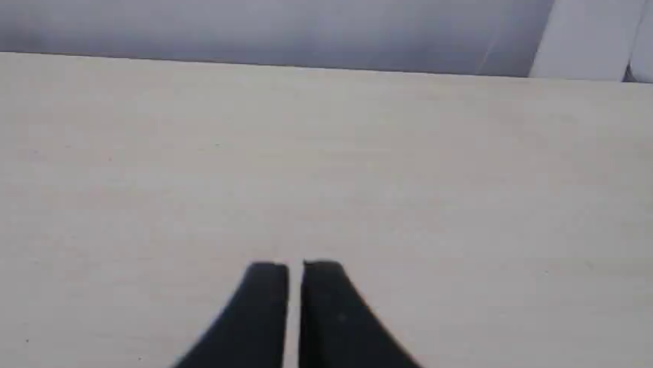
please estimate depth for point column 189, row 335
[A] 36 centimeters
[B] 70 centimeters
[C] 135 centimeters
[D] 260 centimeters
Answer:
A
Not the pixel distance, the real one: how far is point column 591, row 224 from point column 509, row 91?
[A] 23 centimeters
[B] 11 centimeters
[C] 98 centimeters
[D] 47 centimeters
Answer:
A
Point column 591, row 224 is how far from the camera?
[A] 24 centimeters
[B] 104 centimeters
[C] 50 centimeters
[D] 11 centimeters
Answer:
C
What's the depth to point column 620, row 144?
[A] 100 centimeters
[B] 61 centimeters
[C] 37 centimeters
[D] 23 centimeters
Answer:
B
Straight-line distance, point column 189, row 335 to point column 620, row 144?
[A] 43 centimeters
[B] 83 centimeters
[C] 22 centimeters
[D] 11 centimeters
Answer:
A
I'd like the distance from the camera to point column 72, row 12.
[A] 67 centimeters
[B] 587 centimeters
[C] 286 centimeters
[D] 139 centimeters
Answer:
A
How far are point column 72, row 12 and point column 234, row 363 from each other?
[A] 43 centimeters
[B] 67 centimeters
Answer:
B
